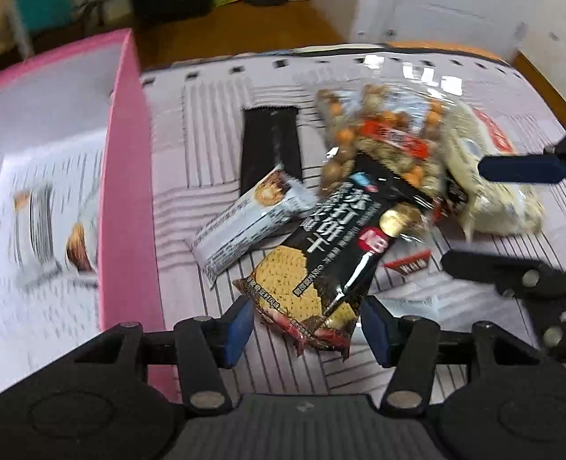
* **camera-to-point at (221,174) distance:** 29.6 centimetres.
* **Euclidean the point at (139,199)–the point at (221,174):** 8.8 centimetres.
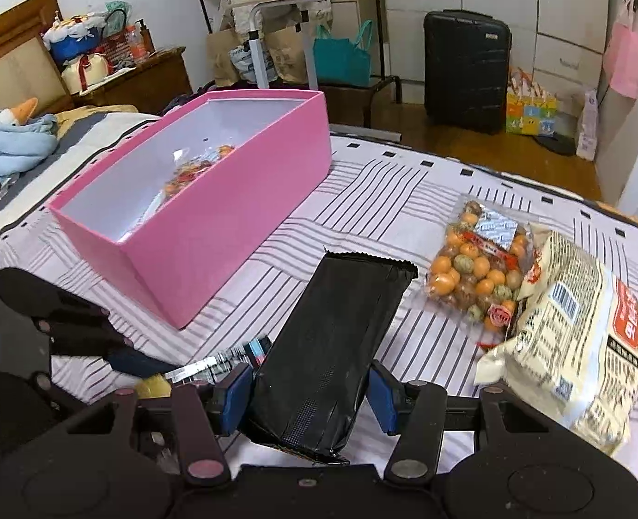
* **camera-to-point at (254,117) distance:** 45.6 centimetres.
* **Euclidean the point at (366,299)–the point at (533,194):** 34.3 centimetres.
